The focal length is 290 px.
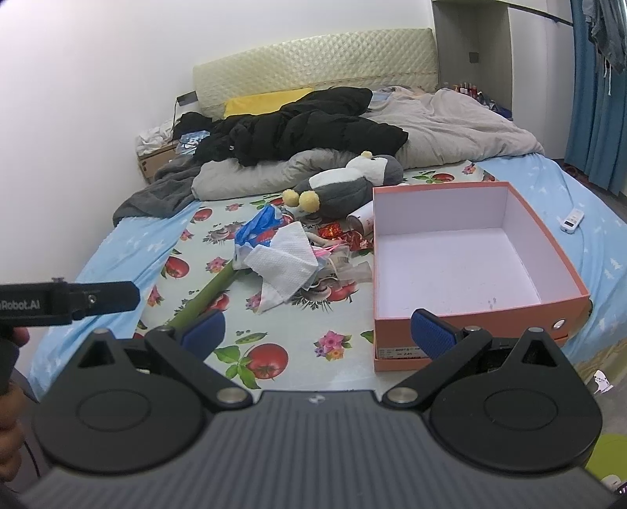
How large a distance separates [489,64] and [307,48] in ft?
4.578

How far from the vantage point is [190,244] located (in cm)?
73.6

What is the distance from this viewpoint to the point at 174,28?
1603mm

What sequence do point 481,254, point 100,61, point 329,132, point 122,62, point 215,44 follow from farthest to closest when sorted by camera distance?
point 215,44, point 122,62, point 100,61, point 329,132, point 481,254

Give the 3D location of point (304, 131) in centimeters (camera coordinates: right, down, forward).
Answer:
(-4.3, -36.2, 88.7)

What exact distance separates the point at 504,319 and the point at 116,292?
1.241 ft

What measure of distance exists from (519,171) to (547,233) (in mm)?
546

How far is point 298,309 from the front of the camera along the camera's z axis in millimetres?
520

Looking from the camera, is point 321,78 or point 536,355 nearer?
point 536,355

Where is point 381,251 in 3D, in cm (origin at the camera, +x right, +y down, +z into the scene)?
(13.2, 1.5, 59.8)

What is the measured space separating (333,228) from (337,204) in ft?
0.185

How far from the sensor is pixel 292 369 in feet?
1.362

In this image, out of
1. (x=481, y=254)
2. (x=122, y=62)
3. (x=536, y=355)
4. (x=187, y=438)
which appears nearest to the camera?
(x=187, y=438)

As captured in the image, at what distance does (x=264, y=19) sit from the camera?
1.657 meters

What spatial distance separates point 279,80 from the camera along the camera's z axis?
1.870 m

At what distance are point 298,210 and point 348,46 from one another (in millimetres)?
1638

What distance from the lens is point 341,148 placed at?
0.850 meters

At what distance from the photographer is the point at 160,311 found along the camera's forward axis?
526mm

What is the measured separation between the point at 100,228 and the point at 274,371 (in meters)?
1.632

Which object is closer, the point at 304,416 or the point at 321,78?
the point at 304,416

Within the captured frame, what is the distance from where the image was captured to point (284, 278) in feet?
1.752

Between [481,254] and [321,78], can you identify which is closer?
[481,254]

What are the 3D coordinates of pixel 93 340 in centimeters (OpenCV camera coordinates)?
(-7.5, 3.2, 7.2)
